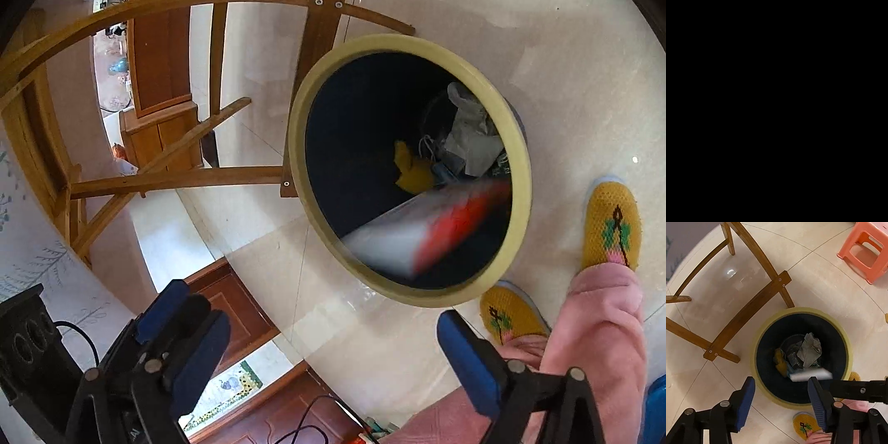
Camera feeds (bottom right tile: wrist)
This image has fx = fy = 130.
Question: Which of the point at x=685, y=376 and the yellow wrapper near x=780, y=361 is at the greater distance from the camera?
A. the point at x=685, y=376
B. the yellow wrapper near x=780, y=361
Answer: A. the point at x=685, y=376

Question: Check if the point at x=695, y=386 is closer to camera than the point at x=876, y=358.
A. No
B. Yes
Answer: A. No

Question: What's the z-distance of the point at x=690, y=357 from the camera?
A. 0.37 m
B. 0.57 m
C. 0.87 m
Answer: B. 0.57 m

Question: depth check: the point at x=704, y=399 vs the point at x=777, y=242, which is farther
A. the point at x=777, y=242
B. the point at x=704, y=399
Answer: A. the point at x=777, y=242

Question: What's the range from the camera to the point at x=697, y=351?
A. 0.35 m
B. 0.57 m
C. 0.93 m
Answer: B. 0.57 m

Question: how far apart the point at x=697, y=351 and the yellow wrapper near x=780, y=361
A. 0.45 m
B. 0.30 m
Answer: A. 0.45 m

